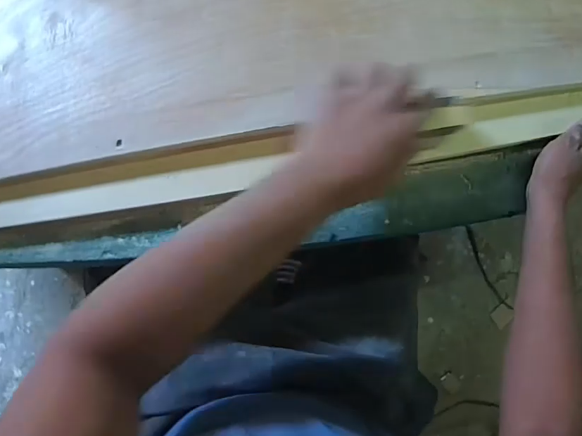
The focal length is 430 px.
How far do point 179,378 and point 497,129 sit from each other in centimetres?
46.9

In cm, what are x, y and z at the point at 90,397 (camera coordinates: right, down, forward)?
(-13.4, 12.8, 25.7)

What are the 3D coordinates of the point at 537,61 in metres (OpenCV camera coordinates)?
(0.304, -0.177, 0.437)

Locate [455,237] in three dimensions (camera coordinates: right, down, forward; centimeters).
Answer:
(45.6, 6.2, 113.9)

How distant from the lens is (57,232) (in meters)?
0.43

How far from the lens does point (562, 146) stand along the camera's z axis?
0.42 meters

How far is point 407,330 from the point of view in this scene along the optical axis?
0.57 m

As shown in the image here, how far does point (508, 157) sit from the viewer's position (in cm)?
46.5

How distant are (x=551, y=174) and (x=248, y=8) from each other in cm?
38.3

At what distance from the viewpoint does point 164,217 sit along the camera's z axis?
1.430 ft

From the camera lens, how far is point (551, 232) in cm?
41.0

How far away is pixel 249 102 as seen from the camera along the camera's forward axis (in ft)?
1.38

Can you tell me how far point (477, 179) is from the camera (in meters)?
0.46

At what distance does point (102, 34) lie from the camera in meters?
0.41
